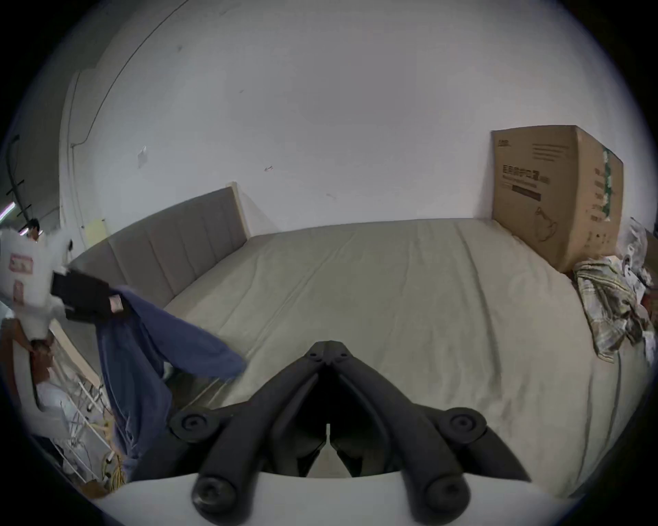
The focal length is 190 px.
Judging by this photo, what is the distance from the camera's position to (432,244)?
66.1 centimetres

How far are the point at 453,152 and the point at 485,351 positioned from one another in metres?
0.942

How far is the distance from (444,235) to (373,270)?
39.0 cm

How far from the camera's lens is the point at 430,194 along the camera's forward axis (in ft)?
2.904

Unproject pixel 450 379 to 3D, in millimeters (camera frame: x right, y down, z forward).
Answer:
(196, 187, 236)

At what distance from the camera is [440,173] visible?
32.33 inches

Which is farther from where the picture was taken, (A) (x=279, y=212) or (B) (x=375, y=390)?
(A) (x=279, y=212)

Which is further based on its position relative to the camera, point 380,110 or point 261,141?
point 261,141

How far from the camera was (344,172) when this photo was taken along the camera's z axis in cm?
93.1

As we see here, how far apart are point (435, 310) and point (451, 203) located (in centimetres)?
77.4

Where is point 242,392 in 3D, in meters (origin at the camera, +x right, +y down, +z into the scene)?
(-0.155, 0.233, 0.278)

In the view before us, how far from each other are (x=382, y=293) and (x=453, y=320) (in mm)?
185

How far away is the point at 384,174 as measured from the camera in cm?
89.4

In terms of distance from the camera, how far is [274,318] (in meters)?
0.456

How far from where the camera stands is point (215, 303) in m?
0.555

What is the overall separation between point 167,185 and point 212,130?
654 millimetres

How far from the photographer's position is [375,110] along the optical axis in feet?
2.437

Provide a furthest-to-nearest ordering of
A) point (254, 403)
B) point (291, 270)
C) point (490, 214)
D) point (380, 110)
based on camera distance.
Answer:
point (490, 214)
point (380, 110)
point (291, 270)
point (254, 403)

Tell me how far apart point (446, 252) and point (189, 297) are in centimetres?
95.7

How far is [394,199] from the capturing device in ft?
3.094

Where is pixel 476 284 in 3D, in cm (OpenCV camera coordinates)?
(39.1, 5.4, 41.7)

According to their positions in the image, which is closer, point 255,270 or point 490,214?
point 255,270

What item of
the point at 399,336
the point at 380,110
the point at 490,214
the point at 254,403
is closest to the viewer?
the point at 254,403
